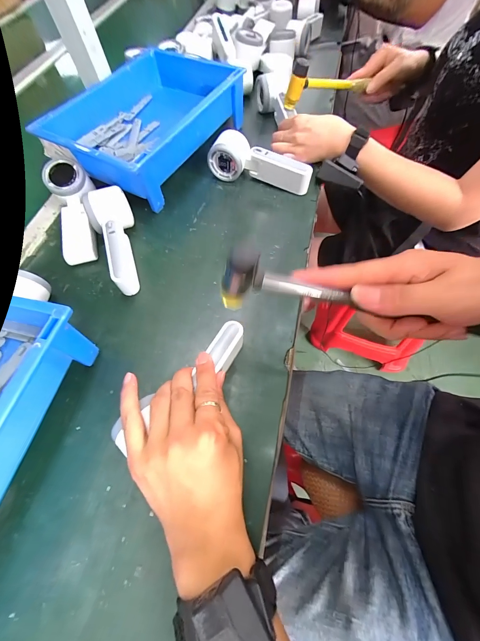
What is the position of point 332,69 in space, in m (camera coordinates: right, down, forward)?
(0.257, -0.695, 0.750)

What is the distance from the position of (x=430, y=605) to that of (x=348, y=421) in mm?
207

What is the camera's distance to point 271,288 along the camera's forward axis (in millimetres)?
216

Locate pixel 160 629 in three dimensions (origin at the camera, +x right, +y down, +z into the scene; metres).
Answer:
(-0.067, 0.261, 0.229)

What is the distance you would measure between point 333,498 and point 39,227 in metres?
0.672

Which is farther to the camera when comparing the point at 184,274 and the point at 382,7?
the point at 382,7

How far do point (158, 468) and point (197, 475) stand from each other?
29 mm

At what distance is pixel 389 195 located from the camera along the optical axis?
1.433 ft

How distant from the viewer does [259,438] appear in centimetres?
28.2

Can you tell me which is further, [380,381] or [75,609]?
[380,381]

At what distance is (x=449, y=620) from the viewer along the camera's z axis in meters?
0.297

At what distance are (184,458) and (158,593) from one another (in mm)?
153

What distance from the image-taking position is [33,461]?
281 millimetres

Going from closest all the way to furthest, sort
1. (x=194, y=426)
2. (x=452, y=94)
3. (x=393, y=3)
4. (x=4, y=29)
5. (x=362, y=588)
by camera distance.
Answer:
(x=194, y=426), (x=362, y=588), (x=452, y=94), (x=393, y=3), (x=4, y=29)

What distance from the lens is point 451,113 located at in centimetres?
38.8

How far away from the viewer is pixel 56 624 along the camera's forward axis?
0.224 m

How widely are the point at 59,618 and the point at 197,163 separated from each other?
58.7 centimetres

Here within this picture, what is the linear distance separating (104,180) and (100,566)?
0.494 metres

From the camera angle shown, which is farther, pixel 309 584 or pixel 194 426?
pixel 309 584

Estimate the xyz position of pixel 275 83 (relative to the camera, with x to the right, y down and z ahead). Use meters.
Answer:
(0.087, -0.587, 0.670)

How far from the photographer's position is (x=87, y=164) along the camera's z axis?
418 mm

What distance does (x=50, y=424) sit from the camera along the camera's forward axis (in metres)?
0.295

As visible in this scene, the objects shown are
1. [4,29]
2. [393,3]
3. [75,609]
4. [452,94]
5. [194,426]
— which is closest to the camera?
[194,426]
